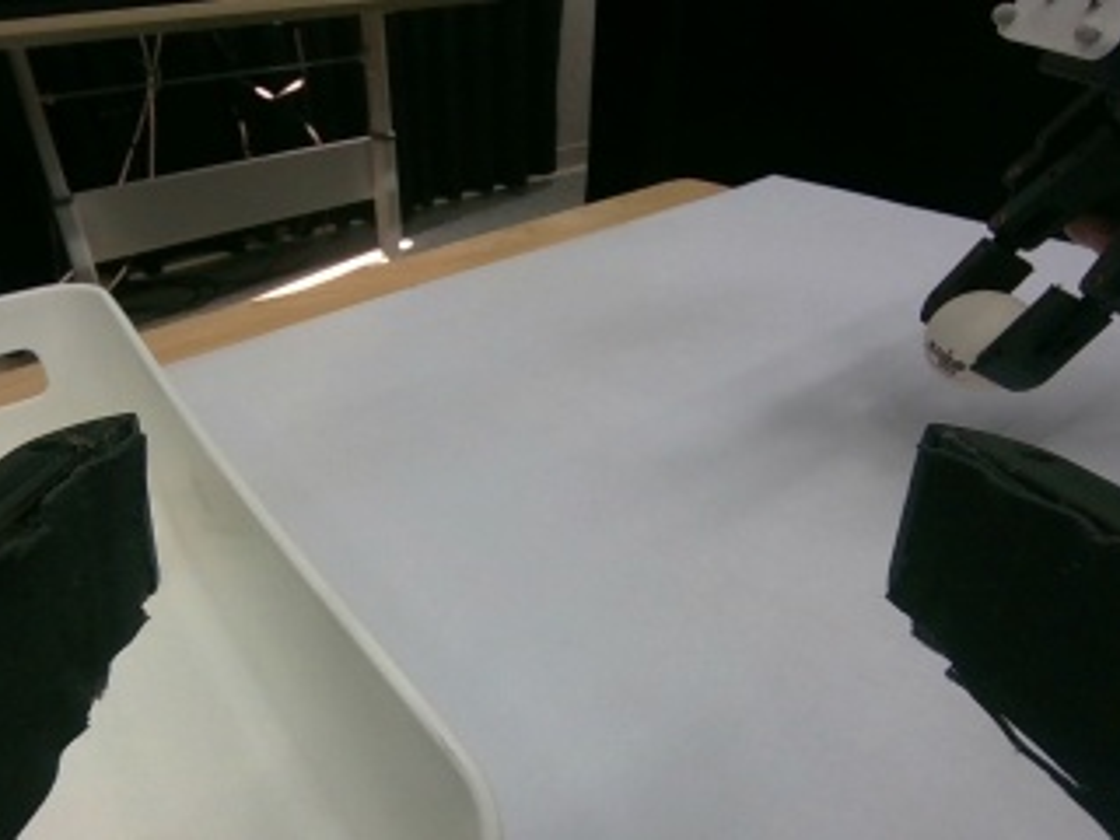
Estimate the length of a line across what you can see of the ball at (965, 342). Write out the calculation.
Physical size ≈ 3.5 cm
Endpoints: (953, 378), (983, 292)
Size in the image = √((983 - 953)² + (378 - 292)²) = 91 px
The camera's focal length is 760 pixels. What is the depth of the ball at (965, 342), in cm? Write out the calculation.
Depth = focal length × physical size / size in the image = 760 × 3.5 / 91 = 29.2 cm
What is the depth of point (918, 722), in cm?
22.7
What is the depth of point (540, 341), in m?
0.445
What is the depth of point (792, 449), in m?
0.348
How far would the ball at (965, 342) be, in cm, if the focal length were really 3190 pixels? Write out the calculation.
Depth = focal length × physical size / size in the image = 3190 × 3.5 / 91 = 122.7 cm
